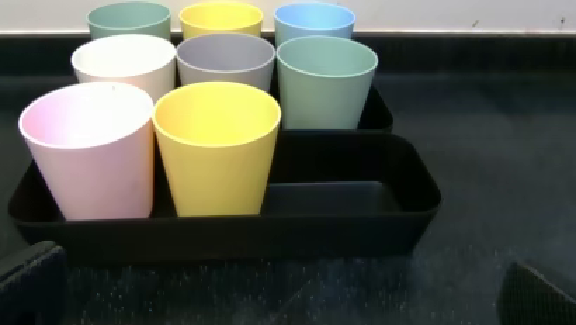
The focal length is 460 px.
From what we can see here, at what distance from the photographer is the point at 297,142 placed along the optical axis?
32.7 cm

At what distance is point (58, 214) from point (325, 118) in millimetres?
198

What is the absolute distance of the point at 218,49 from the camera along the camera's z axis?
14.30 inches

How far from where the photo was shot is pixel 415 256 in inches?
12.10

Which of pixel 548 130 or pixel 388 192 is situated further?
pixel 548 130

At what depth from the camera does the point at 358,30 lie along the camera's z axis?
1.606ft

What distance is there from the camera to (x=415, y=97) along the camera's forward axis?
19.36 inches

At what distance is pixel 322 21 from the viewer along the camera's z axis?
1.454 feet

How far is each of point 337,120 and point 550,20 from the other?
33.5 centimetres

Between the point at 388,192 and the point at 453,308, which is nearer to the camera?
the point at 453,308

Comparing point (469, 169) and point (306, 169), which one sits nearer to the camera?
point (306, 169)

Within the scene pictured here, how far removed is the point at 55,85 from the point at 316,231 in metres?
0.353

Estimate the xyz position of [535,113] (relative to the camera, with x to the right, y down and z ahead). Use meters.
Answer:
(0.254, -0.051, 0.480)

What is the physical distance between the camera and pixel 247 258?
0.942 ft

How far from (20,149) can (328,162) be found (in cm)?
26.2

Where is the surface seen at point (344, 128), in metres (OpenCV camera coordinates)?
(0.042, -0.026, 0.345)

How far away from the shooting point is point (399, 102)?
480mm
